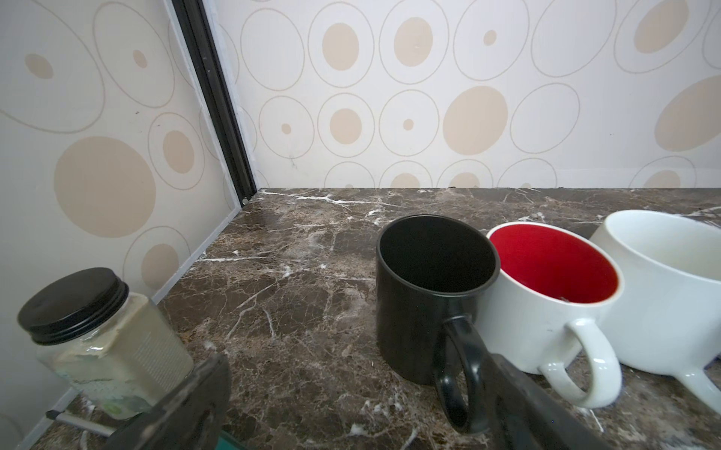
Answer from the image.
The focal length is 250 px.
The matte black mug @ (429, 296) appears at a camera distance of 147 mm.
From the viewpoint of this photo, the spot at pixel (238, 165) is 478 mm away.
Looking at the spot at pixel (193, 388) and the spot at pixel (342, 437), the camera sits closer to the spot at pixel (193, 388).
